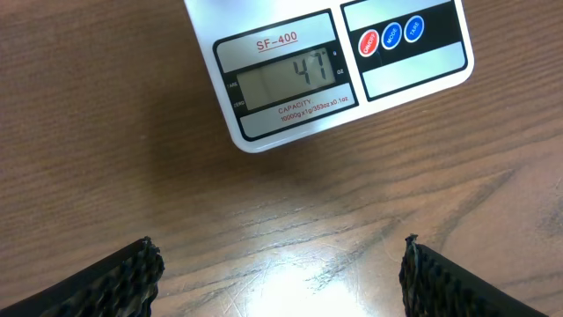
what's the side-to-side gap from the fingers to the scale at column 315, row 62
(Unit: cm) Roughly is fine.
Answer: right by 2 cm
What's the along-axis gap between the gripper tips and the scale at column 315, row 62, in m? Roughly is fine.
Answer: 0.09 m
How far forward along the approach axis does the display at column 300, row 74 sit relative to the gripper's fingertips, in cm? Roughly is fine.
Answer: 9 cm
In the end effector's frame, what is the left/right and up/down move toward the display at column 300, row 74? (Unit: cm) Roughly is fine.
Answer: right by 1 cm / up by 5 cm
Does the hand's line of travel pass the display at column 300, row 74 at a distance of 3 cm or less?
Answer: no
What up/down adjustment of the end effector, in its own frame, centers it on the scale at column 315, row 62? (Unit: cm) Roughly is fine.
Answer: up by 5 cm
